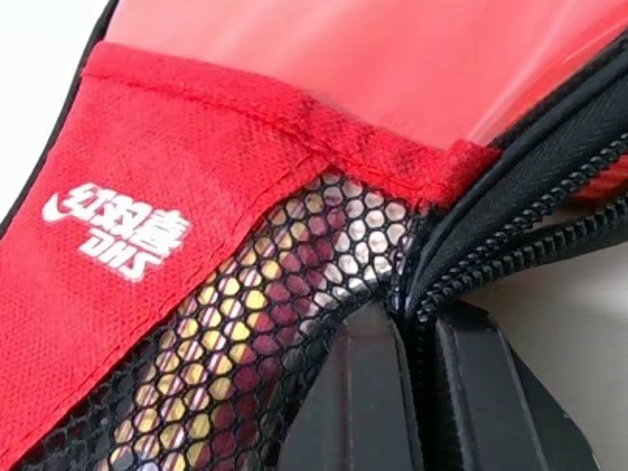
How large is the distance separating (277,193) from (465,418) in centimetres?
5.4

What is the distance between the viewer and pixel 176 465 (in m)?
0.093

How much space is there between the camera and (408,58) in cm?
11.1

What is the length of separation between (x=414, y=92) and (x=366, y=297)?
38 mm

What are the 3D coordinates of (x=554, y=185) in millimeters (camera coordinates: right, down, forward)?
(31, -7, 79)

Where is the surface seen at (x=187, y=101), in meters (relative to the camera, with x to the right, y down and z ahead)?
(-0.026, -0.028, 0.131)

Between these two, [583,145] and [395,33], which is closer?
[583,145]

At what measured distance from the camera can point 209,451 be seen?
92mm

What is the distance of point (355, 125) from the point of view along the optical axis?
105mm

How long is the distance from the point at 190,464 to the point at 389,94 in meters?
0.069

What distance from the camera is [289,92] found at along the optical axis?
4.46 inches

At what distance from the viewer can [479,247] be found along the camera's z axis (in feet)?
0.273

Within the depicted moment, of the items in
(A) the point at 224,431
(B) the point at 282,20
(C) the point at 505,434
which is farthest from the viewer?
(B) the point at 282,20

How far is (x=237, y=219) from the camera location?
0.108m

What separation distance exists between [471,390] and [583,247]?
3.2 cm

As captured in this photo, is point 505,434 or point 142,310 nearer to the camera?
point 505,434

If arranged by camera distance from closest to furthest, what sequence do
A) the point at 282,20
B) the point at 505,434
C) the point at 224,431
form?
the point at 505,434
the point at 224,431
the point at 282,20

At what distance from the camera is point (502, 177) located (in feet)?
0.272

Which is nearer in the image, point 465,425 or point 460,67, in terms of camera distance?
point 465,425

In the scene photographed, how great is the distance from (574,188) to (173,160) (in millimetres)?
77

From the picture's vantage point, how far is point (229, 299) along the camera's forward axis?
0.101 meters

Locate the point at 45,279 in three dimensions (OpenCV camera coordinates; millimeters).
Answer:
(-54, 9, 127)
